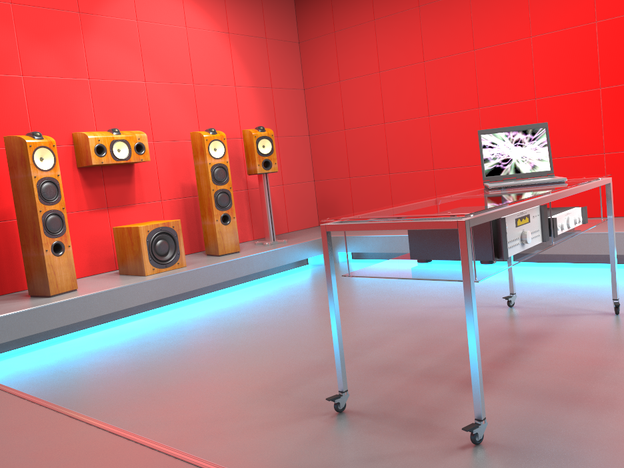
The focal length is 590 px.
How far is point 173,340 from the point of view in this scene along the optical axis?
337 centimetres

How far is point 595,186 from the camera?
2629 mm

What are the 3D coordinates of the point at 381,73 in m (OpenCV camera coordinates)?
(0.68, -1.57, 5.76)

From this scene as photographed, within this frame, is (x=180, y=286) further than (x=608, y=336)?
Yes

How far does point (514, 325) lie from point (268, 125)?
3.76m

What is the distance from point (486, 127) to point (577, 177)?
7.83 feet

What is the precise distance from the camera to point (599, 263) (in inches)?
163

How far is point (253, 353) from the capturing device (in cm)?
295

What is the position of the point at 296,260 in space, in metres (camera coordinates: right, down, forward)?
(-0.14, 0.23, 5.15)

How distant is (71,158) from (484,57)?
11.4 ft

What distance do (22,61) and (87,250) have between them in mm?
1430

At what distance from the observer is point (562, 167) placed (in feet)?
15.7

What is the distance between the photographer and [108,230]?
468 centimetres

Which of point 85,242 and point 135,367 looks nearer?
point 135,367

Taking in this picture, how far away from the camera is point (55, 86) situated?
14.4ft

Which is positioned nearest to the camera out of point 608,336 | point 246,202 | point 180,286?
point 608,336

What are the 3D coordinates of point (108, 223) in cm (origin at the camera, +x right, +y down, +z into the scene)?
(-160, -9, 469)

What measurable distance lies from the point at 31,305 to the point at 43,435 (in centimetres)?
224

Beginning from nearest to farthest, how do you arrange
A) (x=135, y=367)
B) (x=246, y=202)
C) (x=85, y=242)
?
(x=135, y=367) → (x=85, y=242) → (x=246, y=202)

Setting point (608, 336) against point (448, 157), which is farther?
point (448, 157)

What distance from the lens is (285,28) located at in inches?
245

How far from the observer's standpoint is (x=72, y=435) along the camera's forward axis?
1555 millimetres

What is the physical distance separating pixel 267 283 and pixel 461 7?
292 centimetres
